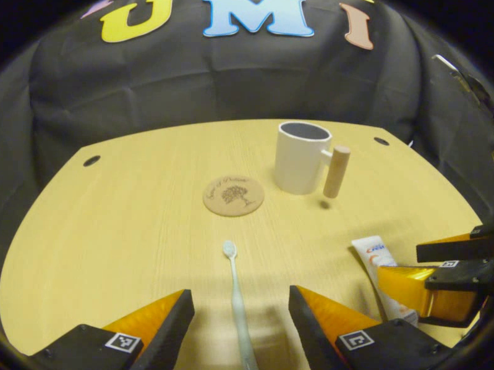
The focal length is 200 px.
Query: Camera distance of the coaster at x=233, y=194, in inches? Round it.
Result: about 12 inches
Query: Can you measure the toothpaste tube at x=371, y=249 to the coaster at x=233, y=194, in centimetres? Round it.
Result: about 22 centimetres
